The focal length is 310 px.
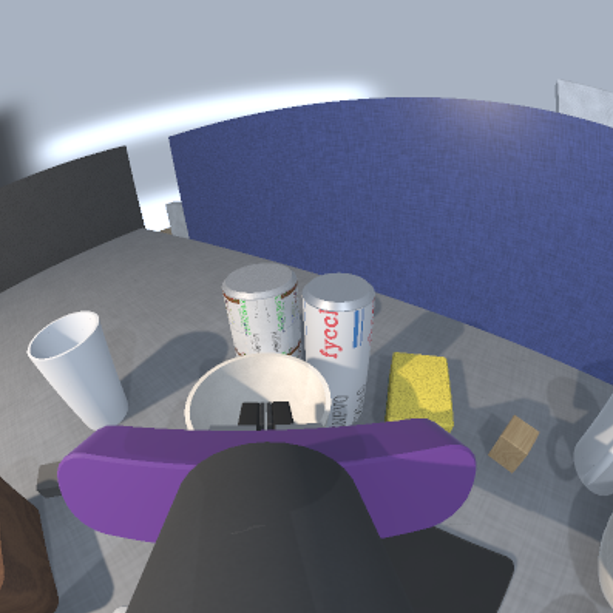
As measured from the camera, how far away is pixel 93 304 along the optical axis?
0.508 metres

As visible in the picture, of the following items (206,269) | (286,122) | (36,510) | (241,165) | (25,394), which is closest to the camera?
(36,510)

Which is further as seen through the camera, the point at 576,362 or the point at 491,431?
the point at 576,362

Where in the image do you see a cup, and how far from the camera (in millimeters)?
[81, 368], 218 millimeters

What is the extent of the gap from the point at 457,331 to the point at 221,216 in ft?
2.723

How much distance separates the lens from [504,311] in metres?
0.530

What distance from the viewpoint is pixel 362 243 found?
2.262ft

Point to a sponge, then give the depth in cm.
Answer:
[419,389], 26.3 cm

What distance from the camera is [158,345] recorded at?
1.288 feet

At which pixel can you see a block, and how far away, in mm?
(514,443), 205 mm

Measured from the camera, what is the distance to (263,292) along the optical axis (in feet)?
0.897

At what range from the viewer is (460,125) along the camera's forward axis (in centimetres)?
43.4

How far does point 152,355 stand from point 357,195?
51.1cm

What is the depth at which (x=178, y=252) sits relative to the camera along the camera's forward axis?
71.0 centimetres

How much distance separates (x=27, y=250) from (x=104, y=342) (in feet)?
2.675

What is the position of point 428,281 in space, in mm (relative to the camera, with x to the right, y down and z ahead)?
(256, -52, 622)

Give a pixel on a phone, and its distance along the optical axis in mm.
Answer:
(450, 582), 138 mm

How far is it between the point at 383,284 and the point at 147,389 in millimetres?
544

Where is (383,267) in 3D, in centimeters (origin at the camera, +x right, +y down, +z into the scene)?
(17.3, -8.5, 68.1)

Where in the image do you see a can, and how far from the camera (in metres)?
[340,340], 0.216 metres

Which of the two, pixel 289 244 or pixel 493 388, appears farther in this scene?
pixel 289 244

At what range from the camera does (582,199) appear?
0.349 metres
